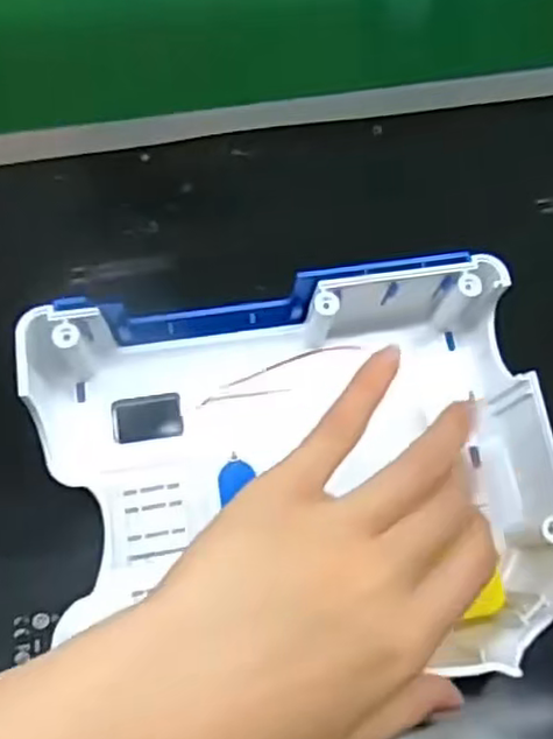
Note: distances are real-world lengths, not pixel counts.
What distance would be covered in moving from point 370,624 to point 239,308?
0.147 metres

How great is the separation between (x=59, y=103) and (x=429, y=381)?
0.684 m

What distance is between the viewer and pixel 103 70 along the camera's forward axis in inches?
33.03

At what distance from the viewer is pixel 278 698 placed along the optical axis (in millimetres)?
191

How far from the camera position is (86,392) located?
305 millimetres

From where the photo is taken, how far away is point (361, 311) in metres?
0.306

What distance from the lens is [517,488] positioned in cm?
29.2

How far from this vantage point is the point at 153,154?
1.352 ft

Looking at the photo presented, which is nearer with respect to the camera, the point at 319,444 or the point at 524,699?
the point at 319,444

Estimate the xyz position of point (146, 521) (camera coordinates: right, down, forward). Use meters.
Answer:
(-0.048, 0.056, 0.282)

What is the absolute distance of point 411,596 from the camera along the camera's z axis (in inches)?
8.05

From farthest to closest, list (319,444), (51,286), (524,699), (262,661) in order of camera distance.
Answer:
(51,286)
(524,699)
(319,444)
(262,661)

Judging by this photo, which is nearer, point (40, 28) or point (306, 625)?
point (306, 625)

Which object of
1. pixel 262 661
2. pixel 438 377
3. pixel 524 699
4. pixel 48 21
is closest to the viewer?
pixel 262 661

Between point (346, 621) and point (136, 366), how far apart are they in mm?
153

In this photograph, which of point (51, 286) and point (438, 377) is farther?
point (51, 286)

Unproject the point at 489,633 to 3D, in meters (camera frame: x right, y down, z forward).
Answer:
(0.076, 0.093, 0.270)

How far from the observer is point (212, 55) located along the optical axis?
85.5cm

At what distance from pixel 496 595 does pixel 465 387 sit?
0.286ft

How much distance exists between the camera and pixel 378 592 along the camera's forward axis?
0.200 m

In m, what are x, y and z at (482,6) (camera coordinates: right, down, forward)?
(0.252, -0.443, 0.869)

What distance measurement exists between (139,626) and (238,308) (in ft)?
0.482
